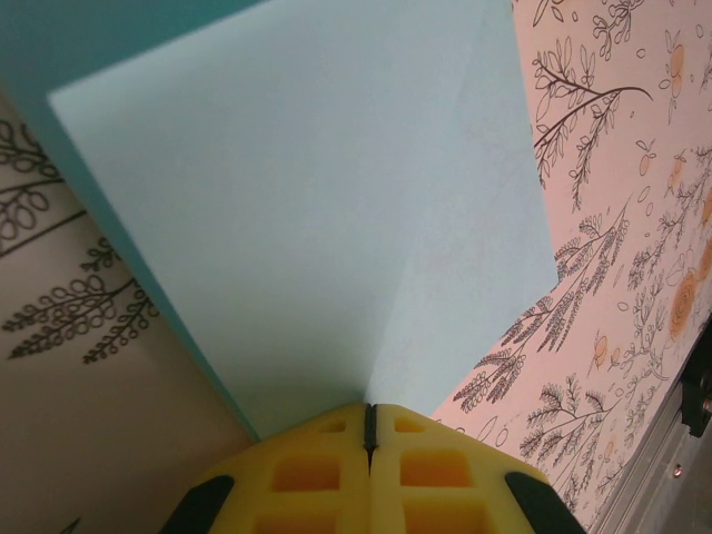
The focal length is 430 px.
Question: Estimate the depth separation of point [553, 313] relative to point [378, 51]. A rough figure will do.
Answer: 6 centimetres

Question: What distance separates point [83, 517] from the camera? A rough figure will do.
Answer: 6 centimetres

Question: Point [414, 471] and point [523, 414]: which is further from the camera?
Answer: Point [523, 414]

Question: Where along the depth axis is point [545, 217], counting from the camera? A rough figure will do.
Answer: 13 centimetres

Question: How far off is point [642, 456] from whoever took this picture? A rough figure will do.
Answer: 25 centimetres

